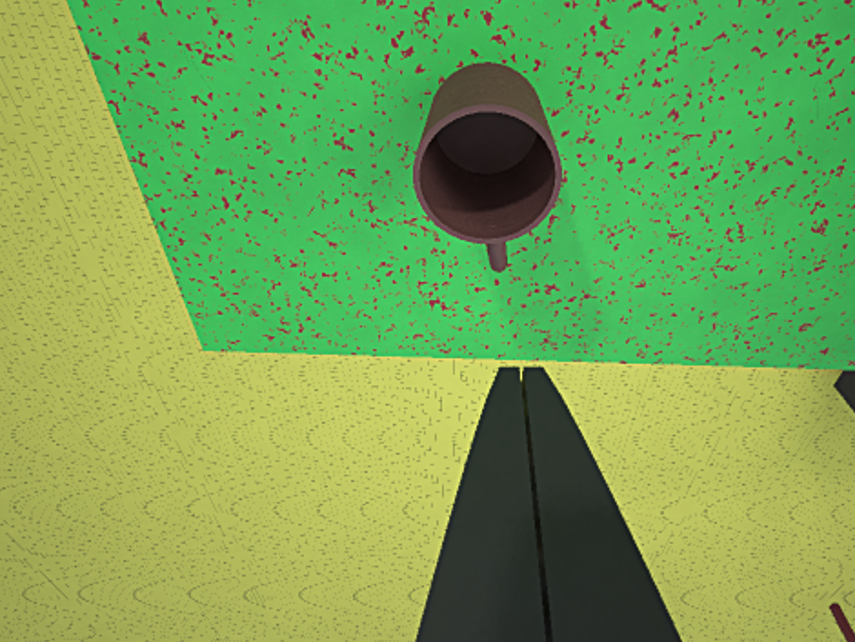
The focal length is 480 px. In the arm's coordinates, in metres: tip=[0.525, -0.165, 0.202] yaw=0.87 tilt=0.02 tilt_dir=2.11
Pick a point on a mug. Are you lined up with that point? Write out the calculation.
Mug: pixel (486, 159)
Spot straight below the gripper: (499, 139)
Error right in the image ≈ -0.008 m
Error up in the image ≈ -0.012 m
Image right, in the arm's axes = (cos(yaw), sin(yaw)) = (cos(0.87), sin(0.87)) = (0.645, 0.764)
Image up, in the arm's axes = (-sin(yaw), cos(yaw)) = (-0.764, 0.645)
Move = error right * image right + error up * image up = -0.008 * (0.645, 0.764) + (-0.012) * (-0.764, 0.645) = (0.004, -0.014) m
Target = tip + move = (0.525, -0.165) + (0.004, -0.014) = (0.529, -0.179) m
Distance to move = sqrt(0.004^2 + (-0.014)^2) = 0.015 m
Lined up (within 0.02 m)? 0.015 < 0.02, so yes
